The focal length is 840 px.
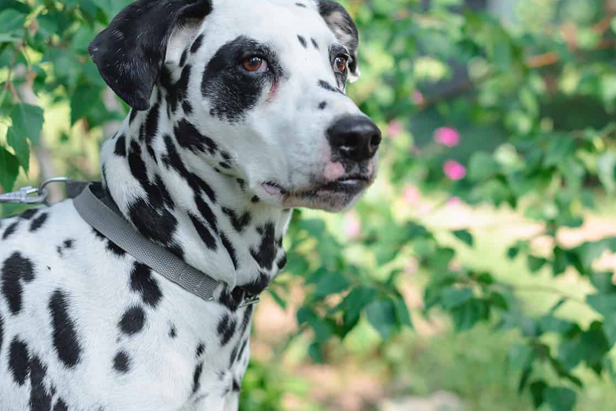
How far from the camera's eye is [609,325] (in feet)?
8.02

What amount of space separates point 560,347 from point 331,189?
1.27 metres

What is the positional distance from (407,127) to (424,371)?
6843mm

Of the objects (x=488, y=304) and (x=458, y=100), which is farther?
(x=458, y=100)

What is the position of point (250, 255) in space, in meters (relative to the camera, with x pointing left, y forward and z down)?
(0.14, 2.06, 0.12)

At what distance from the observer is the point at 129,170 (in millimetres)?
2010

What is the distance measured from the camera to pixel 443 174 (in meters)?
3.69

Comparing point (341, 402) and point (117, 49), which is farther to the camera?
point (341, 402)

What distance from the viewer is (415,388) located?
4787 millimetres

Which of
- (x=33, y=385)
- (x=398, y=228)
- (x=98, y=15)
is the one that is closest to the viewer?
(x=33, y=385)

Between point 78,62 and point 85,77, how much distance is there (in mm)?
95

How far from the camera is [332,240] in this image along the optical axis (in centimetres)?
296

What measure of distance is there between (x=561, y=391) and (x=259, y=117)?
1.44 metres

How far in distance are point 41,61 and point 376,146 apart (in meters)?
1.14

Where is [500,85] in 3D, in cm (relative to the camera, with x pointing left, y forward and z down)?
(-92, 401, -57)

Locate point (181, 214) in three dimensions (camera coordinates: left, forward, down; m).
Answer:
(0.30, 1.98, 0.02)

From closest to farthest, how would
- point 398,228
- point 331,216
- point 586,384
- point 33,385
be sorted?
point 33,385 < point 398,228 < point 331,216 < point 586,384

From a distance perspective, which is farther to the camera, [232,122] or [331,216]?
[331,216]

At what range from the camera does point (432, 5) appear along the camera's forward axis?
12.0ft

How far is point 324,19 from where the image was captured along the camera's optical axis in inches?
92.0

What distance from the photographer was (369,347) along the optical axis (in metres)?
5.10

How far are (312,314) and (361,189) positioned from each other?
3.42ft

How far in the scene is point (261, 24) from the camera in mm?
1969
